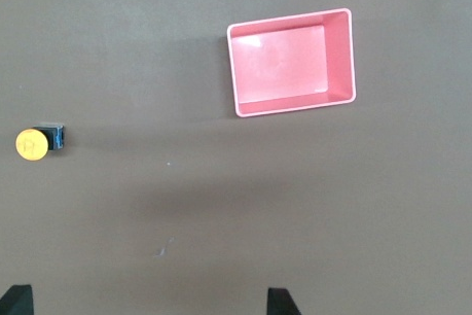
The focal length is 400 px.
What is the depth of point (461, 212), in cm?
57.5
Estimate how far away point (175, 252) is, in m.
0.592
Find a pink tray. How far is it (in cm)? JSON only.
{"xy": [293, 61], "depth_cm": 53.4}
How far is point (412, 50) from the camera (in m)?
0.530
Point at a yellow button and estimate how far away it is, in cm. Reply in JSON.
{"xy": [32, 145], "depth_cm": 48.0}
